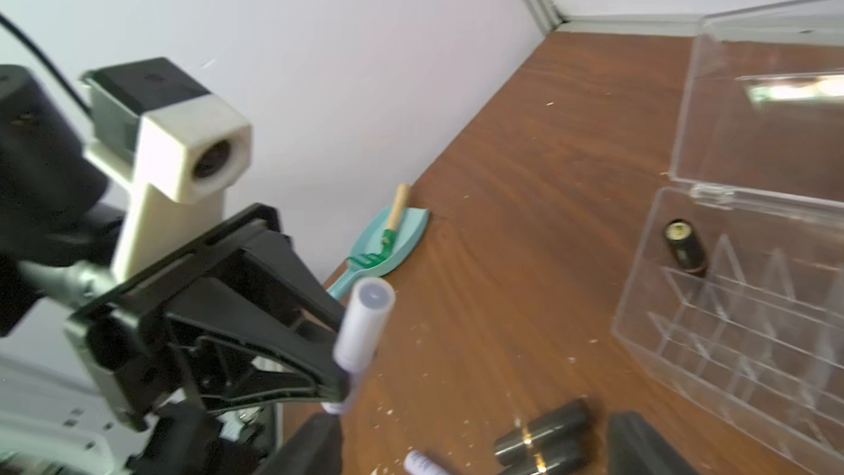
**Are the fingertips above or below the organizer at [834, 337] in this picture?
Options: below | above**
below

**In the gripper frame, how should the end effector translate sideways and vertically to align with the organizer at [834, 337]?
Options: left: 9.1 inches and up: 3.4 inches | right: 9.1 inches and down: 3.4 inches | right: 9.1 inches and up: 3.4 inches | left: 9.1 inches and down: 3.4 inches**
right: 9.1 inches and down: 3.4 inches

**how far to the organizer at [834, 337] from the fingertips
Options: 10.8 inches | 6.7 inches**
10.8 inches

